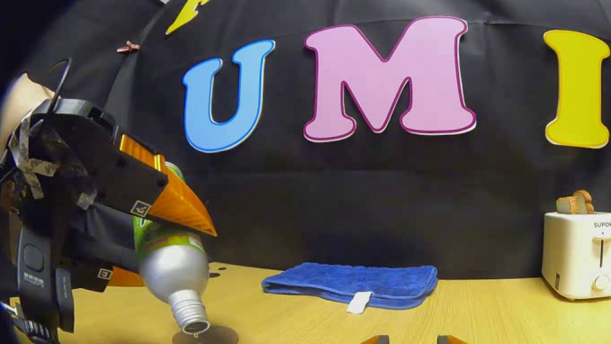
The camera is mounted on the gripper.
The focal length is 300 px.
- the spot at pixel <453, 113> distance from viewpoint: 54.2cm.
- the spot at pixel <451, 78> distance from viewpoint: 53.7cm.
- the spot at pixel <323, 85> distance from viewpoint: 66.8cm.
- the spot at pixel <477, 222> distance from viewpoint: 54.1cm.
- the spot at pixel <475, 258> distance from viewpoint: 54.6cm.
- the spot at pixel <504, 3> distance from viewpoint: 45.9cm.
